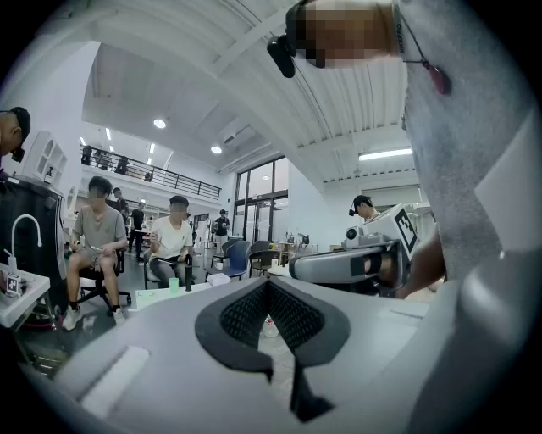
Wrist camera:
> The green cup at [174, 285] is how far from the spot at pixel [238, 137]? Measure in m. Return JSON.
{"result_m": 5.747}
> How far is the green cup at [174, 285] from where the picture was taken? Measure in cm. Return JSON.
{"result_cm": 65.4}
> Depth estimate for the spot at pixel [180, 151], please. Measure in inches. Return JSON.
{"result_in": 190.8}
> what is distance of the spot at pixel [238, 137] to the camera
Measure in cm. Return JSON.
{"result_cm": 491.9}
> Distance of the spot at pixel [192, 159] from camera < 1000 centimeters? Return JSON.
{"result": true}
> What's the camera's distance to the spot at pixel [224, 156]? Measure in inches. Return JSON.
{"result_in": 244.2}
